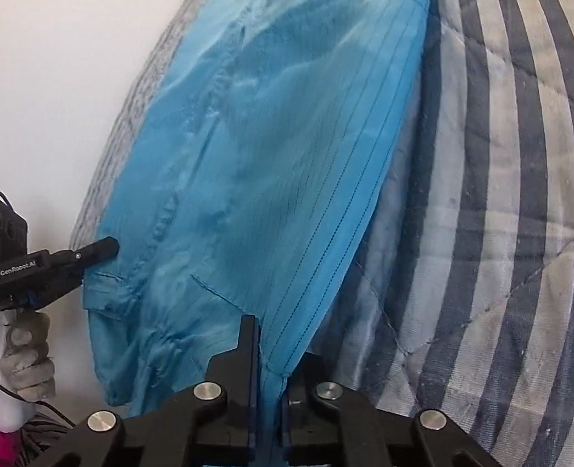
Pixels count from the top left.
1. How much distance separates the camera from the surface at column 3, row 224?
about 0.249 metres
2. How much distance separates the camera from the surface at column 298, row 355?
about 0.102 metres
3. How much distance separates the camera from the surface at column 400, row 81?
about 0.126 metres
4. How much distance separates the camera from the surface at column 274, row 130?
about 0.183 metres
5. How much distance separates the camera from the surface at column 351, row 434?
about 0.066 metres
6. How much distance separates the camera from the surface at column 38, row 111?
about 0.489 metres
